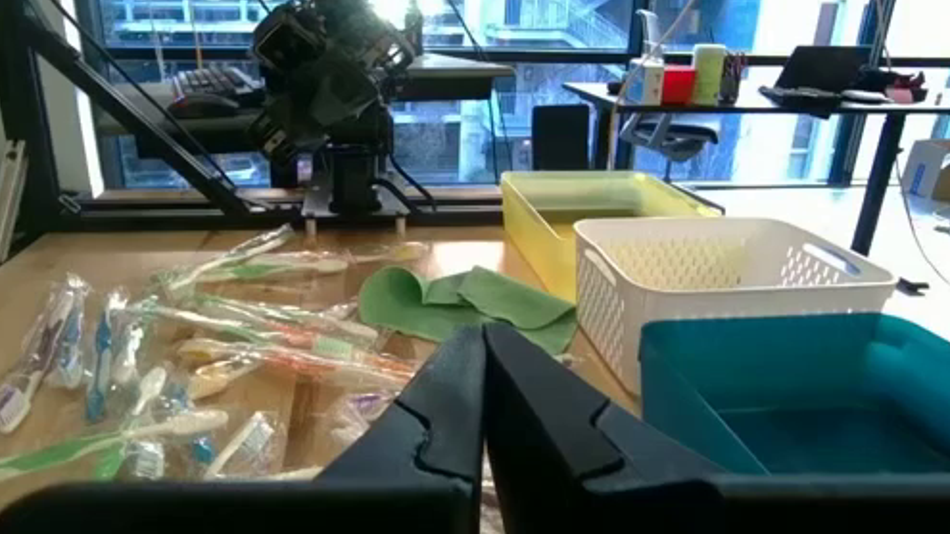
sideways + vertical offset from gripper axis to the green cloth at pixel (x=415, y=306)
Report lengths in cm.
Left: 2.5 centimeters / down: 18.9 centimeters.

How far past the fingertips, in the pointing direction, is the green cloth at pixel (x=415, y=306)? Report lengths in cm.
39.1 centimeters.

